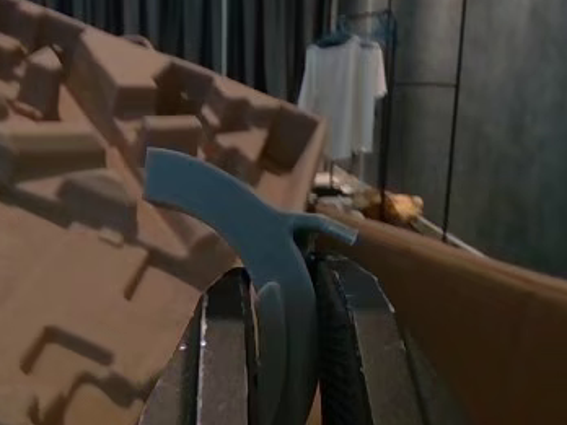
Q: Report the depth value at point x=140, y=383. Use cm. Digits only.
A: 32.4
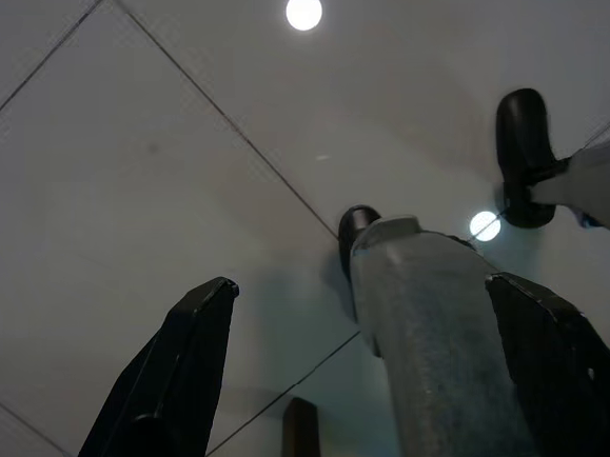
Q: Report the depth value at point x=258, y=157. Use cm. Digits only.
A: 59.5
